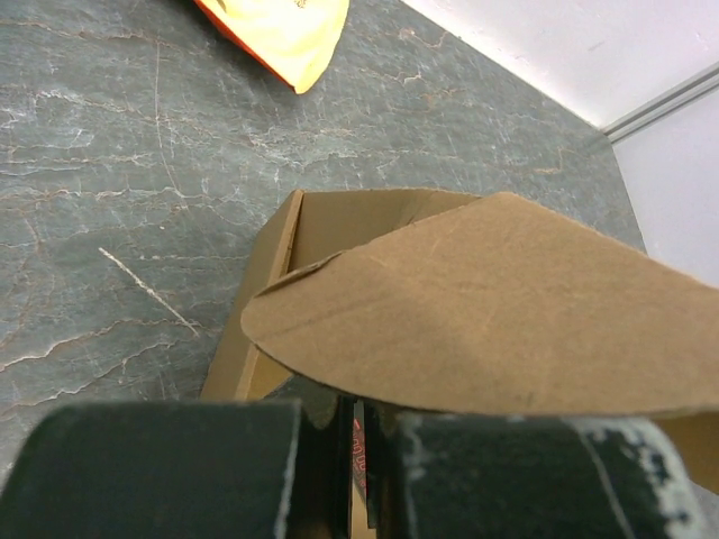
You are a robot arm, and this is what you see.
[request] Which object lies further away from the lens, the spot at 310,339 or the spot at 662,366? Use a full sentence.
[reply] Of the spot at 310,339 and the spot at 662,366, the one farther from the camera is the spot at 310,339.
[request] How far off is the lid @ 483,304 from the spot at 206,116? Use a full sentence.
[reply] As the crow flies, the spot at 206,116 to the lid @ 483,304 is 28.1 cm.
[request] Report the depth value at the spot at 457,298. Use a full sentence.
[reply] The distance between the lens and the spot at 457,298 is 8.2 cm.
